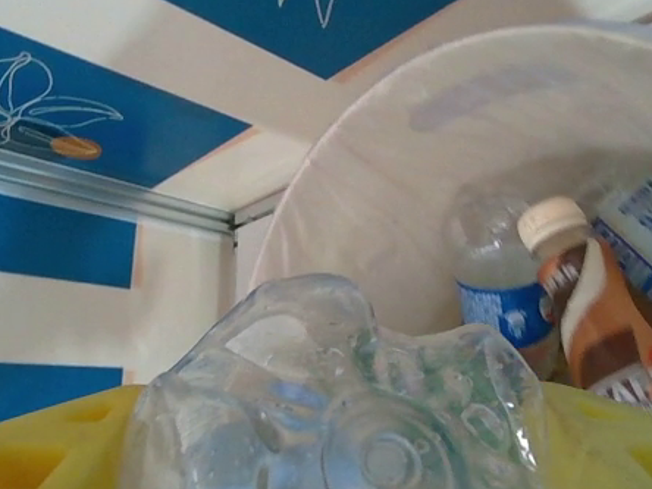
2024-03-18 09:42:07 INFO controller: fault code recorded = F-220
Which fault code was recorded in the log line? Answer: Fault code F-220.
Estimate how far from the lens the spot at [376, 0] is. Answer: 465 mm
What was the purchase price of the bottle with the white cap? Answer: The photo cannot show its price.
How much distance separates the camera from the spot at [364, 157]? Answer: 305 mm
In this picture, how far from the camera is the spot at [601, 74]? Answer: 215 mm
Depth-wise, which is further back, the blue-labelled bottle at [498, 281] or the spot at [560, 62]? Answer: the blue-labelled bottle at [498, 281]
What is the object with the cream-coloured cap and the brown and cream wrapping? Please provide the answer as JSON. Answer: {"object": "bottle"}
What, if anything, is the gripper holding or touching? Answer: The gripper is holding a crumpled, clear plastic bottle.
